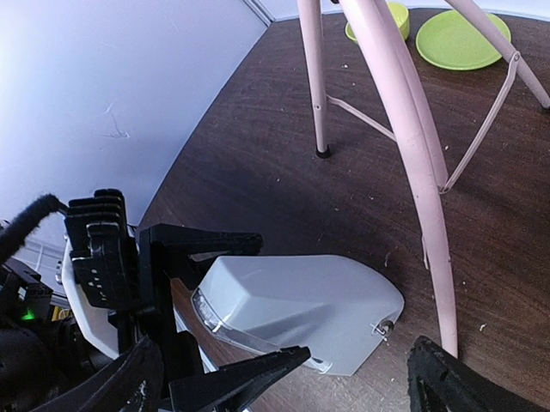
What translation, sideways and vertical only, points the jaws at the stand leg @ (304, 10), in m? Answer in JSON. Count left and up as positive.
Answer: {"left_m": -0.012, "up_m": 0.131}
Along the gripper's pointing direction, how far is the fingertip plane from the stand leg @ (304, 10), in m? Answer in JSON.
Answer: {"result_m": 0.111}
